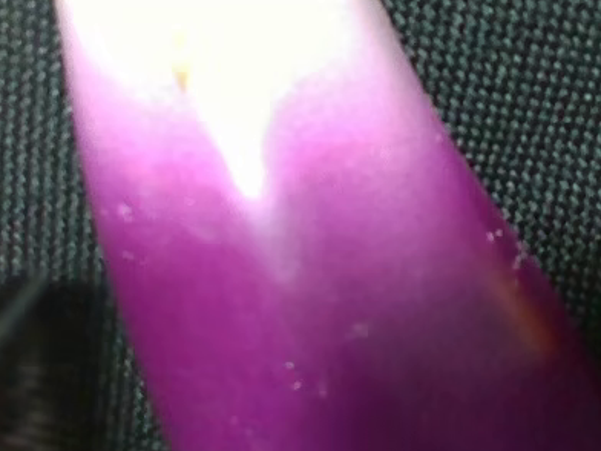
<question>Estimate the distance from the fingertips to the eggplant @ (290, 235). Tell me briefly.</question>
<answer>Close to 36 mm.</answer>
